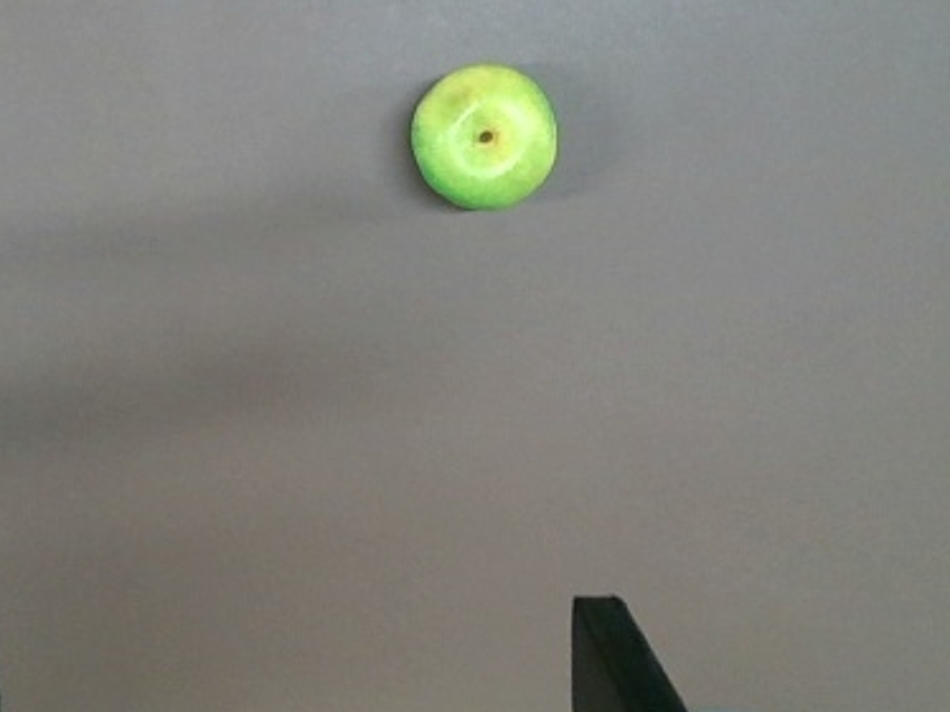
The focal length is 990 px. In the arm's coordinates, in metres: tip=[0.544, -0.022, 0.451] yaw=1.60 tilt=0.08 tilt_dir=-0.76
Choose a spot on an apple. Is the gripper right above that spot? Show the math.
Apple: at (481, 128)
Where the gripper would land: (366, 230)
Error right in the image ≈ 0.065 m
Error up in the image ≈ 0.064 m
Image right, in the arm's axes = (cos(yaw), sin(yaw)) = (cos(1.60), sin(1.60)) = (-0.029, 1.000)
Image up, in the arm's axes = (-sin(yaw), cos(yaw)) = (-1.000, -0.029)
Move = error right * image right + error up * image up = 0.065 * (-0.029, 1.000) + 0.064 * (-1.000, -0.029) = (-0.066, 0.063) m
Goal = tip + move = (0.544, -0.022) + (-0.066, 0.063) = (0.478, 0.041) m
Length of the move = sqrt((-0.066)^2 + 0.063^2) = 0.091 m
Lined up (within 0.02 m)? 0.091 >= 0.02, so no
